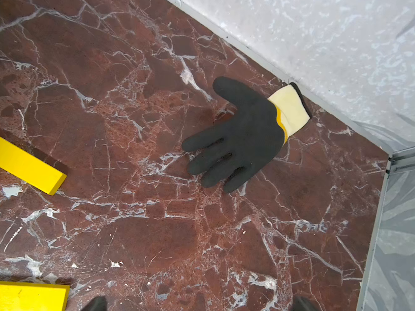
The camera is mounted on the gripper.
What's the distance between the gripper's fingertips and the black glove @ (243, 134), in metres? roughly 0.280 m
